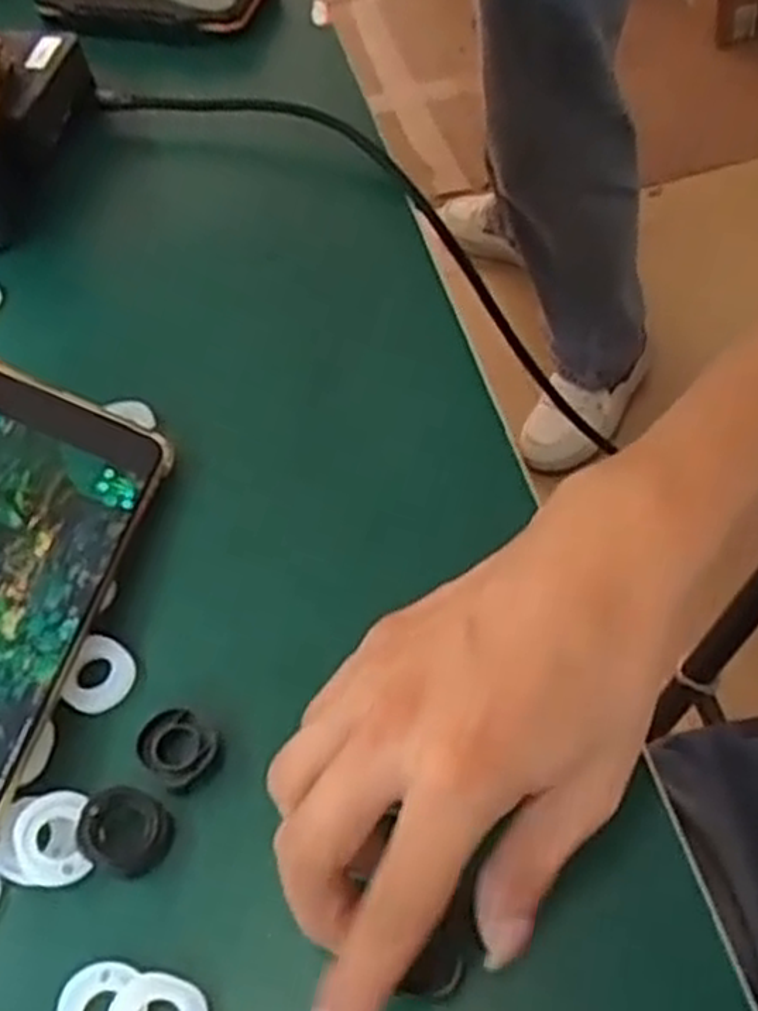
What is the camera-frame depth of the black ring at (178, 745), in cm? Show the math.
Edge pixels: (150, 719), (207, 775)
Actual size across the line of sight ≈ 2.6 cm
Size in pixels = √((207 - 150)² + (775 - 719)²) = 80 px
Focal length ≈ 1000 px
Distance from the camera = focal length × actual size / size in pixels = 1000 × 2.6 / 80 = 32.5 cm
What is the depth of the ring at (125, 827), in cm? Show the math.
Edge pixels: (75, 832), (175, 832)
Actual size across the line of sight ≈ 3.1 cm
Size in pixels = 175 - 75 = 100 px
Distance from the camera = focal length × actual size / size in pixels = 1000 × 3.1 / 100 = 31.0 cm
